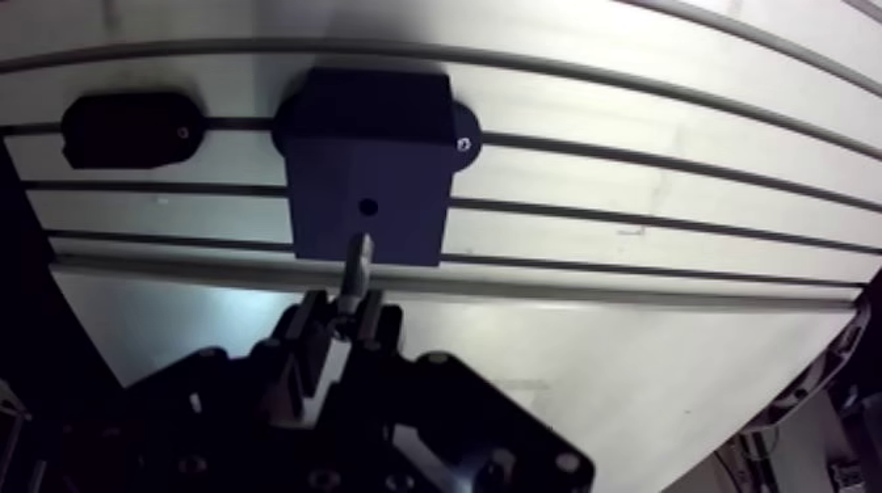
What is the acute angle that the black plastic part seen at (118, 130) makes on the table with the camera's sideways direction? about 7°
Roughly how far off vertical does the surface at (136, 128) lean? about 71°
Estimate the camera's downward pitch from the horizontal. about 46°
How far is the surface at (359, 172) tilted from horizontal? about 1°
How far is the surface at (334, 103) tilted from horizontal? about 89°
